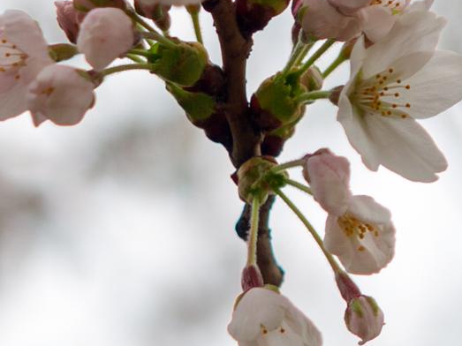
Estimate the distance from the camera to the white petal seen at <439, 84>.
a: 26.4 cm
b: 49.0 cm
a
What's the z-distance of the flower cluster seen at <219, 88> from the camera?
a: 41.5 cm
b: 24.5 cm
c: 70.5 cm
b
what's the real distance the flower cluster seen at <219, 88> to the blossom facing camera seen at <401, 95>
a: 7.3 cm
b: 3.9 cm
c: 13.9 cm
b
